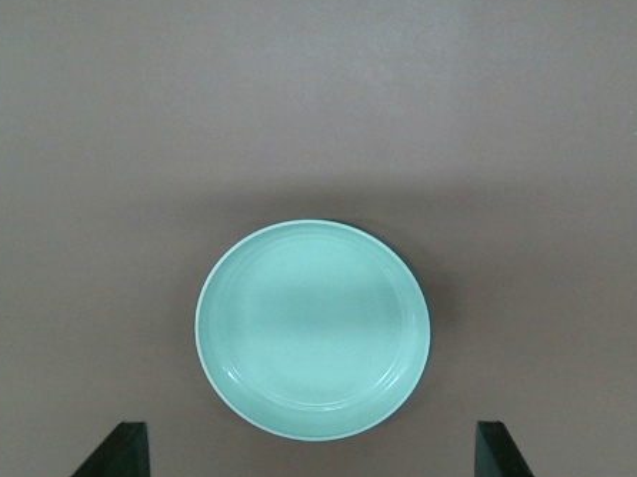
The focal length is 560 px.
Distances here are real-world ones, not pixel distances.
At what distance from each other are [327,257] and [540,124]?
0.206 meters

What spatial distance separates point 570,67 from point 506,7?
0.231 feet

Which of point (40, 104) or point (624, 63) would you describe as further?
point (40, 104)

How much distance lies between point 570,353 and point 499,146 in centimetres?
19.5

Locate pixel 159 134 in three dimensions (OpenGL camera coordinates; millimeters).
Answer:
(-131, 86, -464)

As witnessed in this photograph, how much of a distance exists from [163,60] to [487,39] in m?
0.261

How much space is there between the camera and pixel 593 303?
467 mm

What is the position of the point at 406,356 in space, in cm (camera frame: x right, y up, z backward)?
(7.6, -10.1, -47.5)

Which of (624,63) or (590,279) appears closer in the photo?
(624,63)

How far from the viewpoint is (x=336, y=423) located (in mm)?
489

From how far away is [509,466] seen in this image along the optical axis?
0.123 metres

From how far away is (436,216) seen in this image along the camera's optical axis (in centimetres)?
46.1

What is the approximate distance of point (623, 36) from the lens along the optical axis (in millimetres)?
419

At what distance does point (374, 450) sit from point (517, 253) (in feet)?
0.731

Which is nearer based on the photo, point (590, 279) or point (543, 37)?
point (543, 37)

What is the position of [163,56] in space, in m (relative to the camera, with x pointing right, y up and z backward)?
(-0.125, 0.147, -0.450)

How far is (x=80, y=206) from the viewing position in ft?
1.581

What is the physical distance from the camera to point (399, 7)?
1.403 feet

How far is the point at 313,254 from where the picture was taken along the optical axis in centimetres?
47.0

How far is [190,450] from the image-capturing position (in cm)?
52.5

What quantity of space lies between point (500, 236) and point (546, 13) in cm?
18.2
